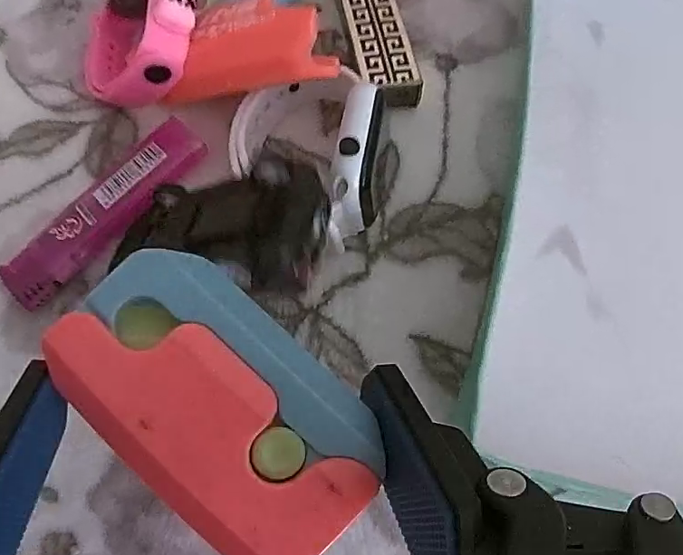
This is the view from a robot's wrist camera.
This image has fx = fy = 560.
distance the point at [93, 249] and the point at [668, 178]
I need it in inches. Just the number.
8.1

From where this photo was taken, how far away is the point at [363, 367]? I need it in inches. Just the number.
6.5

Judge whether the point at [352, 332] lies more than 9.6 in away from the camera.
No.

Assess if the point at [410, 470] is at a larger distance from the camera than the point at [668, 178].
No.

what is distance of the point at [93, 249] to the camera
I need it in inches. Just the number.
6.5

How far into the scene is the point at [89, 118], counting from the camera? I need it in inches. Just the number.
7.3

